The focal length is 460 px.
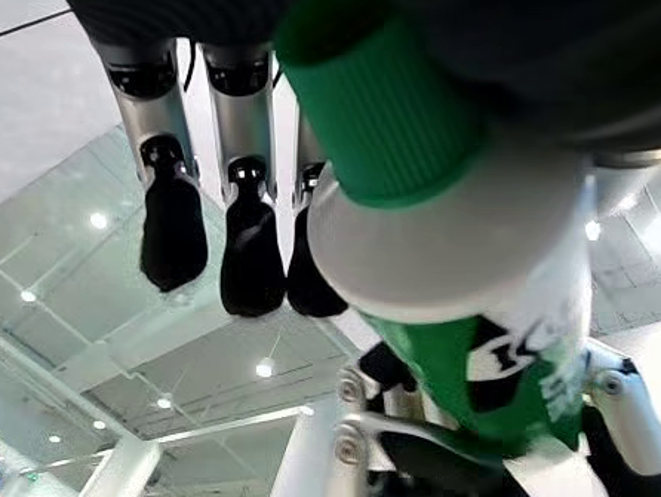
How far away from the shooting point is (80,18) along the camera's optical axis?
0.08m

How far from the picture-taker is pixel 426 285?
3.20 inches

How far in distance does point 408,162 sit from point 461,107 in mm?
10

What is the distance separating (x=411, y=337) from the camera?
93 mm

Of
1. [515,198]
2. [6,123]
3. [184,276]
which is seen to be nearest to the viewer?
[515,198]

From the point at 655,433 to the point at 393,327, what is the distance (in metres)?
0.12

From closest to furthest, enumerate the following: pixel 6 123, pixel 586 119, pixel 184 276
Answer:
pixel 586 119, pixel 184 276, pixel 6 123

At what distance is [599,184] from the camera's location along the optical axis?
0.09 meters

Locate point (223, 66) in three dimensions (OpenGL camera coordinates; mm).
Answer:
(-30, 50, -126)

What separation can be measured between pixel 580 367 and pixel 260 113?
117 mm

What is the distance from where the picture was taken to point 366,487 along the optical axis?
0.17 m

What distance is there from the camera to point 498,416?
0.12 metres

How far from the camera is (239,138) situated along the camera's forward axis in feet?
0.47

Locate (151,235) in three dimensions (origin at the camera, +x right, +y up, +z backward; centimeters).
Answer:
(-4.9, 0.3, -12.4)

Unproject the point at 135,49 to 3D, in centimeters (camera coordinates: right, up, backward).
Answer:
(-4.1, 4.2, -9.5)

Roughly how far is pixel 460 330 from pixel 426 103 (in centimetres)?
4.6

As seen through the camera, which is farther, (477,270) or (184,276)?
(184,276)

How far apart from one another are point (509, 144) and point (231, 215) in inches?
3.54

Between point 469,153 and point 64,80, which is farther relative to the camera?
point 64,80

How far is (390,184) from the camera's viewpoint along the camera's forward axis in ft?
0.25

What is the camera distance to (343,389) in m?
0.21

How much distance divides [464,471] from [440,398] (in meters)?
0.05

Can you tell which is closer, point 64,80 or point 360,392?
point 360,392
